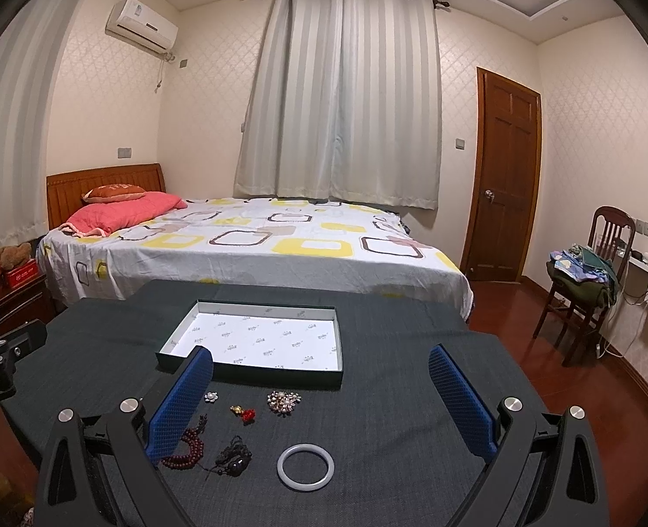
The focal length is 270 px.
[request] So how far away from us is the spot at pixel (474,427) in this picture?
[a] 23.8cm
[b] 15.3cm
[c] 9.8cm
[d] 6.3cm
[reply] d
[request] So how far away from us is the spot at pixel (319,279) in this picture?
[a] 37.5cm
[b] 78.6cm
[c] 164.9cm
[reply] b
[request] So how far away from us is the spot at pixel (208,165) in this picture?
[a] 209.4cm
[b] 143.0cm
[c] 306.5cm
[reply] a
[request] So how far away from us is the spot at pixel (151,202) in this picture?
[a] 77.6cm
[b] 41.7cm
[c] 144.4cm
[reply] c
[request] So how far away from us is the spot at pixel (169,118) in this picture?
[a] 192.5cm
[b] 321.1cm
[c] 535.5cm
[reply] a
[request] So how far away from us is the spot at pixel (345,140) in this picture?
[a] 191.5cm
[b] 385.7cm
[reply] a
